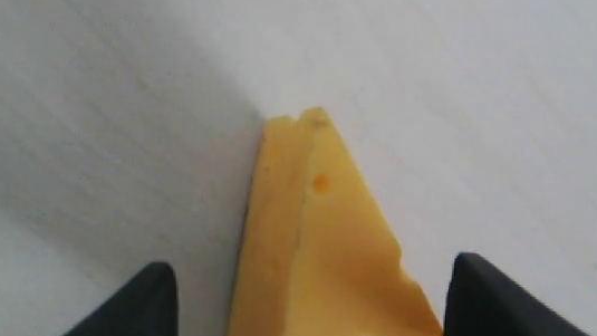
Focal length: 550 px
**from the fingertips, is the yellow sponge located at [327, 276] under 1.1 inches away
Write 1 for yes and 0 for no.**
1

